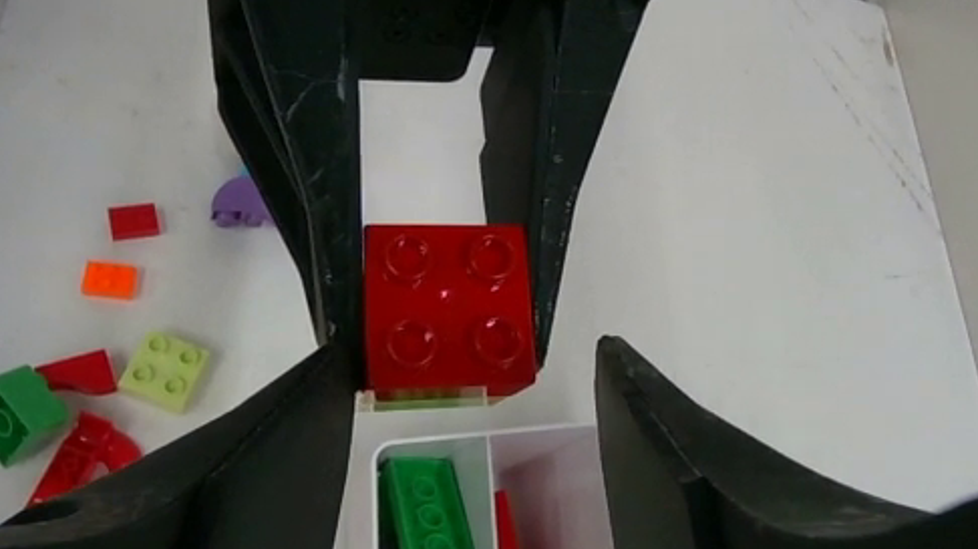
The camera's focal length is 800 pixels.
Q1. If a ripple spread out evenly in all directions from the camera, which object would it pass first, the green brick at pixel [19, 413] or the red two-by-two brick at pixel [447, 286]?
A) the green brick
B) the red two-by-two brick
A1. B

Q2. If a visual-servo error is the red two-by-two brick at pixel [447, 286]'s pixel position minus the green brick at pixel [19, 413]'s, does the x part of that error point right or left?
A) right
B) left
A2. A

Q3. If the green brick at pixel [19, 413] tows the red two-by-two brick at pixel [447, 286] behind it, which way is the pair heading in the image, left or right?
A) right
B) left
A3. B

